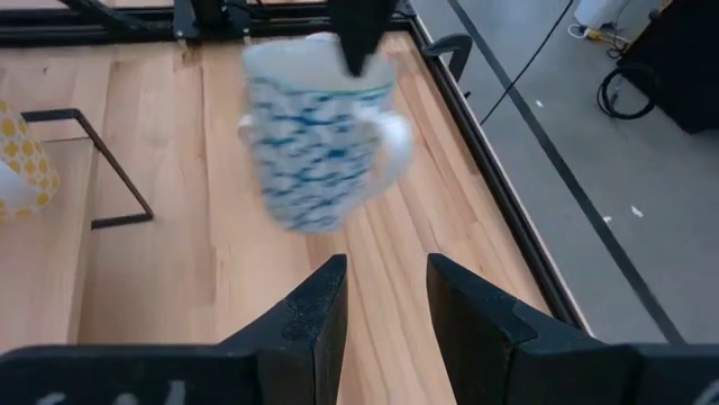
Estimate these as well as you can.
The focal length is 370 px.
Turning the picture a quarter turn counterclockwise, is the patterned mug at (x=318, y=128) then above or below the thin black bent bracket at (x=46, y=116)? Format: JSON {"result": "above"}
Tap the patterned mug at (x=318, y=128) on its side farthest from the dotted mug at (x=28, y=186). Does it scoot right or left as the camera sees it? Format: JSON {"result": "left"}
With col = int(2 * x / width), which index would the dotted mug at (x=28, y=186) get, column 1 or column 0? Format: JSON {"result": "column 0"}
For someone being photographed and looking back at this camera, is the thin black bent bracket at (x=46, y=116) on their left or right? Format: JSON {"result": "right"}
